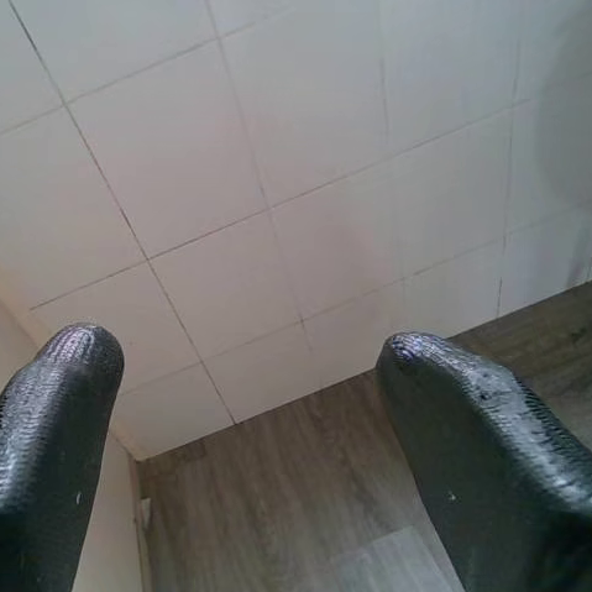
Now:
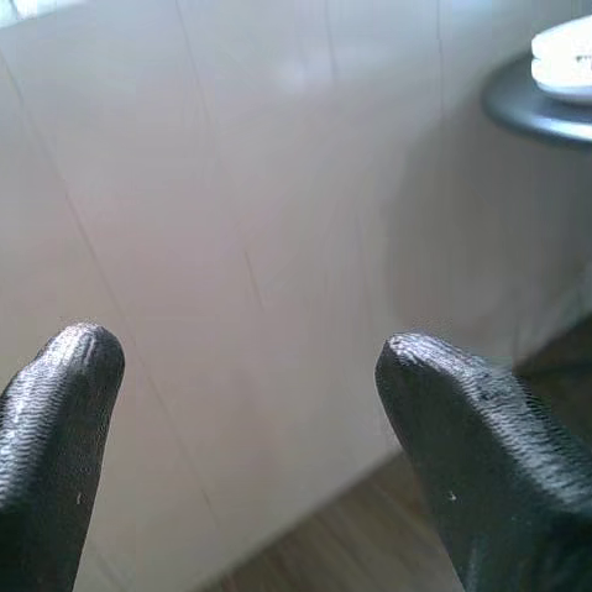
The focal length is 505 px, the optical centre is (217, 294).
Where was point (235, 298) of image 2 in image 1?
[363, 124]
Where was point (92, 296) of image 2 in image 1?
[221, 102]
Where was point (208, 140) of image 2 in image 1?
out of view
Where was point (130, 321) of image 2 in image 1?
[255, 135]
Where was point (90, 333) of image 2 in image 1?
on the gripper
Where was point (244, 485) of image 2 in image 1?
[341, 322]
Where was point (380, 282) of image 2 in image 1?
[527, 127]
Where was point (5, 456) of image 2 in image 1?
on the gripper
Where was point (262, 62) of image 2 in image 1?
out of view
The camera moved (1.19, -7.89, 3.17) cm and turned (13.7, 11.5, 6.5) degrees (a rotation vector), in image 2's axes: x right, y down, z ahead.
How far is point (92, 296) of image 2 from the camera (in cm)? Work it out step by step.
Match in image 1: (221, 102)
Lens distortion: small
Without the rotation = (221, 102) rotated by (-13.7, -11.5, -6.5) degrees = (106, 235)
Shift in y = 235 - 296 = -61 px
Pixels from centre = 235 - 294 = -59 px
Depth = (focal length * move down - pixels from centre * move ahead) / shift = (505 * (-7.89) - (-59) * 3.17) / (-61) = (-3984.45 - (-187.03)) / (-61) = -3797.42 / (-61) = 62.3 cm
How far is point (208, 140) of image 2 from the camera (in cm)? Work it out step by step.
Match in image 1: out of view, so can't triangulate
Depth by eye: about 60.8 cm
